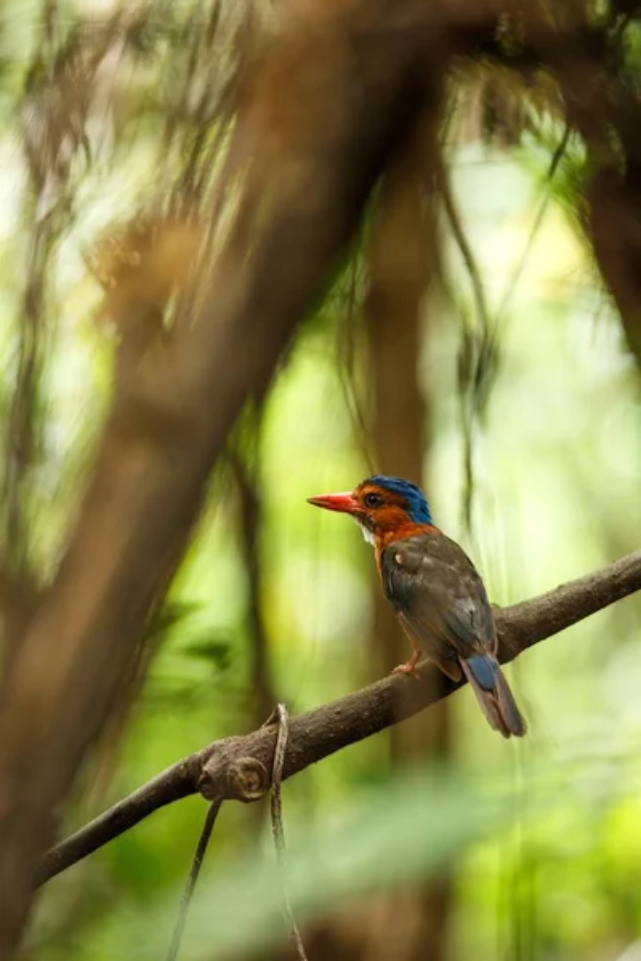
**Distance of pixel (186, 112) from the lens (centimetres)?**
The depth is 113.7 centimetres.

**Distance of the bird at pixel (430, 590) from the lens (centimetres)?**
The depth is 161.7 centimetres.

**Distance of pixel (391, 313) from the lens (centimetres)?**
The depth is 195.0 centimetres.

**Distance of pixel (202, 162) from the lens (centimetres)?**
The depth is 110.0 centimetres.

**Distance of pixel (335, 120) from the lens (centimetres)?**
The depth is 94.3 centimetres.

